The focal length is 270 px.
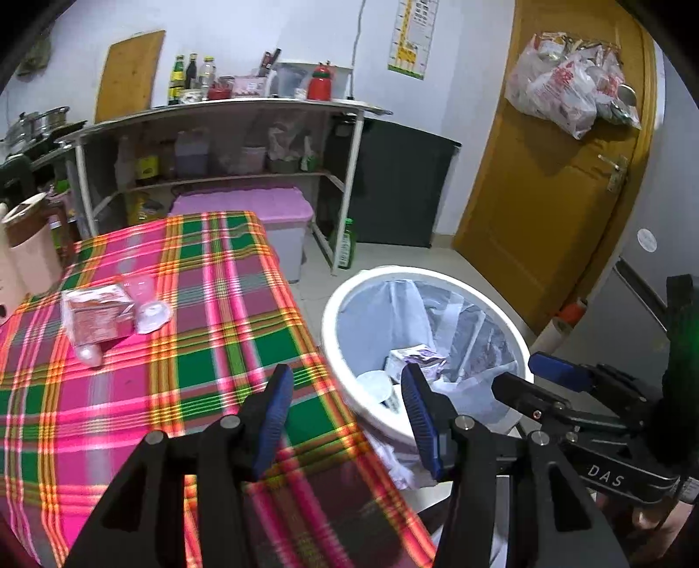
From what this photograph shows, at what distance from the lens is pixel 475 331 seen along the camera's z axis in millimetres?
339

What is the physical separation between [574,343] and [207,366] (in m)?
0.802

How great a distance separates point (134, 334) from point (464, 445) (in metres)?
0.282

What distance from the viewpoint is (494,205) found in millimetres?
1248

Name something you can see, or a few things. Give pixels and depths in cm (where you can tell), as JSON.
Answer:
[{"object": "pink carton", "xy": [98, 314]}, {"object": "yellow door", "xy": [546, 175], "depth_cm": 88.5}, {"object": "plaid tablecloth", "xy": [196, 332], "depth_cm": 22.6}, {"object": "bin", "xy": [336, 306], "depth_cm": 27.3}, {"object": "shelf rack", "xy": [218, 144], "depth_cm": 95.8}, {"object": "pink-lidded storage box", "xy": [266, 218]}]

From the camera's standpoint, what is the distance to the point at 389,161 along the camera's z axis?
1.179 metres

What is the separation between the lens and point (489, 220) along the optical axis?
51.58 inches

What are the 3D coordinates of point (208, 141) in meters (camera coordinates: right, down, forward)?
(-0.559, -0.650, 0.857)

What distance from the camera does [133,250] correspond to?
0.302 meters

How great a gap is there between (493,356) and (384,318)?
157 millimetres

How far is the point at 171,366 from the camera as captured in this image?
0.632 ft

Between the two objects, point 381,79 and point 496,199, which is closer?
point 381,79

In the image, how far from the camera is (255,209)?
87.1 cm

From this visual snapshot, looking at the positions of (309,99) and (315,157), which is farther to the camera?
(315,157)

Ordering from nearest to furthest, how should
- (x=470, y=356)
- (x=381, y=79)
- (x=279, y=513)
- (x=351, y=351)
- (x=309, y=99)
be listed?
1. (x=279, y=513)
2. (x=351, y=351)
3. (x=470, y=356)
4. (x=309, y=99)
5. (x=381, y=79)

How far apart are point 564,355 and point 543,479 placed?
758 millimetres

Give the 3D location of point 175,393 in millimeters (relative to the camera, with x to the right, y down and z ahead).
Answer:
(-136, 74, 176)

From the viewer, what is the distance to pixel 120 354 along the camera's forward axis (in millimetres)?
184
